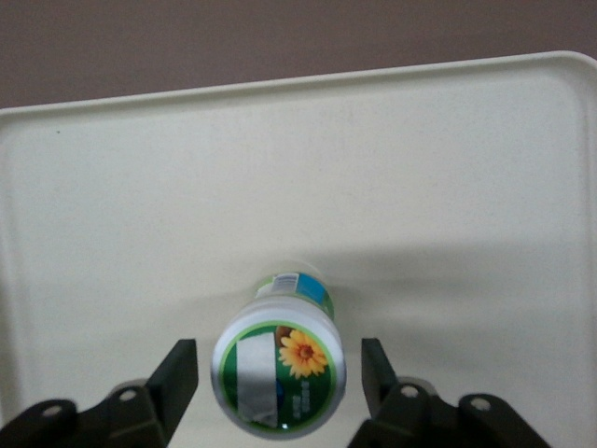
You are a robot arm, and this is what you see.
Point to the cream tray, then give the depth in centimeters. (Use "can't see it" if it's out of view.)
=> (465, 188), 21.6 centimeters
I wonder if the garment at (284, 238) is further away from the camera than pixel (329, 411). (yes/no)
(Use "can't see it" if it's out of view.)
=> can't see it
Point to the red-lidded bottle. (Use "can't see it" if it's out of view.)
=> can't see it
